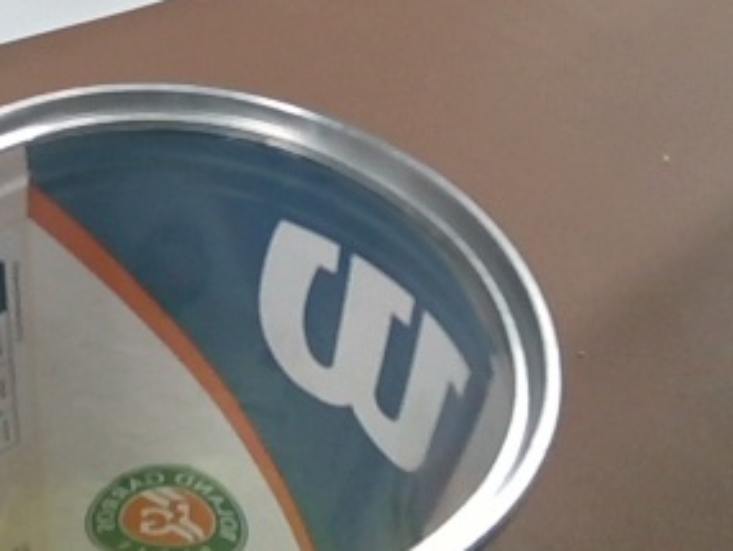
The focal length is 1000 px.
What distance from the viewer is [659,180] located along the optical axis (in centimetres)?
52.9

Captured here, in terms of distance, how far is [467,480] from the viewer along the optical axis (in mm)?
120

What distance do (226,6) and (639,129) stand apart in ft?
0.798

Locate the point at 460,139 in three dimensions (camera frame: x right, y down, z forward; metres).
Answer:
(0.047, -0.070, 0.519)

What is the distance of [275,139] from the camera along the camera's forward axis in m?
0.142

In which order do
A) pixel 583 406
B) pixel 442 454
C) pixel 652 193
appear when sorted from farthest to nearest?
pixel 652 193 → pixel 583 406 → pixel 442 454

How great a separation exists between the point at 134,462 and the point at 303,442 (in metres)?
0.031

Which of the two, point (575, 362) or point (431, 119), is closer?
point (575, 362)

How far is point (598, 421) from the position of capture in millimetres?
391

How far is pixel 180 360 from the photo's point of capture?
0.159 metres

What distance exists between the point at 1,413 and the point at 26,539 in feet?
0.095

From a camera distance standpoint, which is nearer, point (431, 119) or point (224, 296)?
point (224, 296)

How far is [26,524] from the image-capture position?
165 millimetres

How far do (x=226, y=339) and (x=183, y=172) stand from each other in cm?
2.8

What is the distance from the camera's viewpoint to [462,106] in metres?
0.544

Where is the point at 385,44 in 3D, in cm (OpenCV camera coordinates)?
(1.1, -13.5, 57.9)

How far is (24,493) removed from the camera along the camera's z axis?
16.1 centimetres

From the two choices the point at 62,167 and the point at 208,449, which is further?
the point at 208,449

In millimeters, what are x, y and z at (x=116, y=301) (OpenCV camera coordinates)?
(-39, 4, 152)

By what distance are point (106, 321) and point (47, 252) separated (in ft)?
0.053

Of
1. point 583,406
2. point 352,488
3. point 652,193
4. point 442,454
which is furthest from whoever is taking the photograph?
point 652,193

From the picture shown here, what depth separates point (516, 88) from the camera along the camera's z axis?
22.49 inches

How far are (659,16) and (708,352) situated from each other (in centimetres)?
32.9
